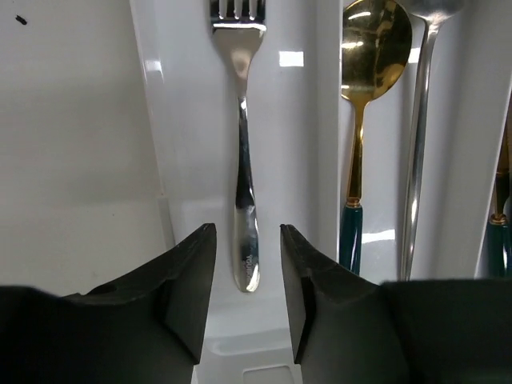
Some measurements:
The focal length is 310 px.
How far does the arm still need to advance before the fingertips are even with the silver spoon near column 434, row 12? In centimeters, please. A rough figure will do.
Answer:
8 cm.
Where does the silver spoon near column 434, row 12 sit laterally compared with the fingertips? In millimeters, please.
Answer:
89 mm to the right.
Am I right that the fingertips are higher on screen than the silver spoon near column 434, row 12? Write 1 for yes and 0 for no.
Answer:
0.
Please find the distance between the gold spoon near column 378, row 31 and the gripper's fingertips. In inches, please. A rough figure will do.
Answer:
4 in.
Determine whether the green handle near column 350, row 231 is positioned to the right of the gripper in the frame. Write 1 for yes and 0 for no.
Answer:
1
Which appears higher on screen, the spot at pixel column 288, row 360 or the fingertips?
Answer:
The fingertips.
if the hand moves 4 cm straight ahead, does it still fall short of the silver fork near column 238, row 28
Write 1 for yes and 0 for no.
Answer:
1
